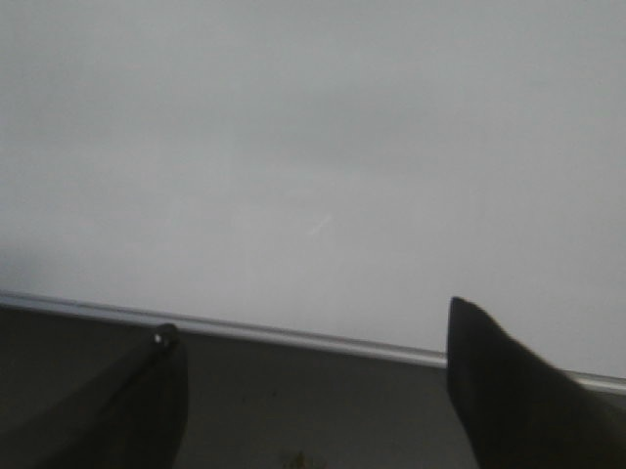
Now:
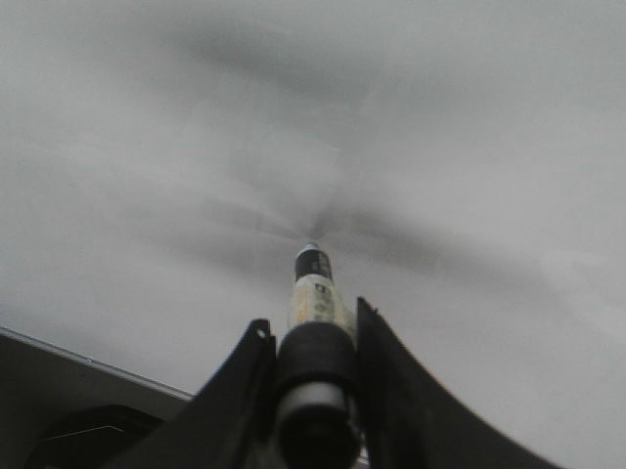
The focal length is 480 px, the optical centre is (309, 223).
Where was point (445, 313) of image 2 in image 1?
[353, 15]
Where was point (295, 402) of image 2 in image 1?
on the gripper
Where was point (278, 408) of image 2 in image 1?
on the gripper
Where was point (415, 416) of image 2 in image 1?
on the gripper
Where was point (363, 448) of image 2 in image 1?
on the gripper
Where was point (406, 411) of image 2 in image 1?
on the gripper
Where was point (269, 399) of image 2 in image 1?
on the gripper
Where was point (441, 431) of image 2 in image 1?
on the gripper
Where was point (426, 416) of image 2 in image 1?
on the gripper
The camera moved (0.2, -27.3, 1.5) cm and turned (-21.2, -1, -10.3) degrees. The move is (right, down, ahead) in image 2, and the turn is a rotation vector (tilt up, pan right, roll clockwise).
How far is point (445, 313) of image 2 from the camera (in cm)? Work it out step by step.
Match in image 1: (353, 15)
Lens distortion: small
Without the rotation = (353, 15) rotated by (21.2, 1, 10.3) degrees = (441, -233)
Parallax in y = -233 - 313 = -546 px
Pixels from centre = -233 - 223 = -456 px
Depth = (focal length × move down - pixels from centre × move ahead) / parallax = (480 × (-27.3) - (-456) × 1.5) / (-546) = (-13104 - (-684)) / (-546) = -12420 / (-546) = 22.7 cm
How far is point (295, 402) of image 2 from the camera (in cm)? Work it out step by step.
Match in image 1: it moves with the camera, so can't triangulate
Depth by eye ≈ 8.1 cm
